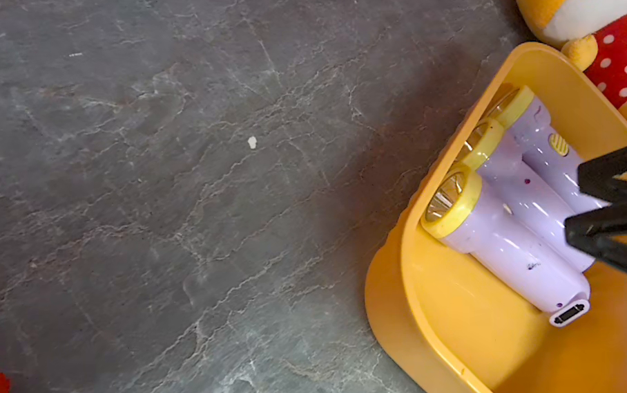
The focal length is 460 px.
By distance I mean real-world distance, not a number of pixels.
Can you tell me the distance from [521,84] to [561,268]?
13.3 centimetres

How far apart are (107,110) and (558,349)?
0.306m

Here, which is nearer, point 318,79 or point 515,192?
point 515,192

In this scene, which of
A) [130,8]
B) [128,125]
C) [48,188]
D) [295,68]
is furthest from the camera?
[295,68]

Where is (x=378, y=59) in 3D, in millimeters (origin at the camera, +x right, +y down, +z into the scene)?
(49, -94, 349)

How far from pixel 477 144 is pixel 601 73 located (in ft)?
0.637

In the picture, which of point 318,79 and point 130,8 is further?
point 318,79

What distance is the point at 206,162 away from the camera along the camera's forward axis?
0.266 metres

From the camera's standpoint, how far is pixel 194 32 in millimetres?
296

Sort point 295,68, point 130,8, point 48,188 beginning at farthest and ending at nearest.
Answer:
point 295,68 → point 130,8 → point 48,188

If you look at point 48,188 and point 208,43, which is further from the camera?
point 208,43

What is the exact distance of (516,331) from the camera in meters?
0.301

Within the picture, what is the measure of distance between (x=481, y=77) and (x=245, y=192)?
0.777 feet

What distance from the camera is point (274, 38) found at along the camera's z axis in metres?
0.318

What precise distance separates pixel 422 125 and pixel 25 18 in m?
0.244

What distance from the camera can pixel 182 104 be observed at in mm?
274

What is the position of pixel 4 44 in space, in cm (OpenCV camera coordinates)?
(-15.0, -6.9, 25.0)

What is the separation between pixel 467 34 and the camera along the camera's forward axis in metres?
0.404

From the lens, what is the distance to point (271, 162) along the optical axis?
0.281 m

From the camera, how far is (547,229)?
0.296 metres

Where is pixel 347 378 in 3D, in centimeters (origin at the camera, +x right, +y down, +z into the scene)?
(1.9, 9.3, 24.8)

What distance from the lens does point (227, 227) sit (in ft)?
0.840

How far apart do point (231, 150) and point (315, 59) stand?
9.3 cm
